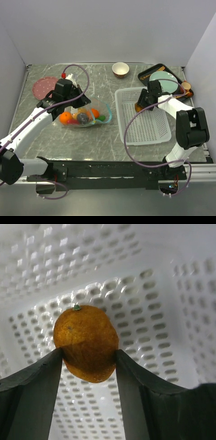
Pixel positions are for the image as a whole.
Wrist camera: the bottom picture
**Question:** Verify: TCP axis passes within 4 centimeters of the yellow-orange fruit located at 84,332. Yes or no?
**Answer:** Yes.

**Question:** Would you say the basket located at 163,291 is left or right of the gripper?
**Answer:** Right.

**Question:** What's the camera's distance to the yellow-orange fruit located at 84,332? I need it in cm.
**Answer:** 13.1 centimeters.

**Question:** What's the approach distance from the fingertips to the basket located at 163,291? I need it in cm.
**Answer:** 3.8 centimeters.

